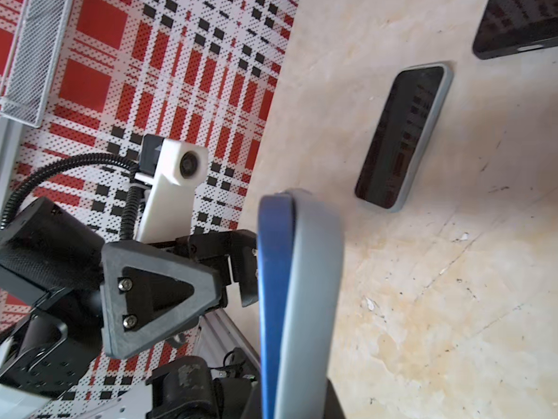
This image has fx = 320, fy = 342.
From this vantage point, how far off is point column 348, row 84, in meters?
about 0.47 m

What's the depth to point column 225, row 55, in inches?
about 28 in

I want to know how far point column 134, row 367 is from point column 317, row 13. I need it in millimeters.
about 785 mm

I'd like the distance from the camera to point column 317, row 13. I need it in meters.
about 0.62 m

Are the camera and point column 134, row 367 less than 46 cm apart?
no

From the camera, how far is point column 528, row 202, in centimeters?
about 24 cm

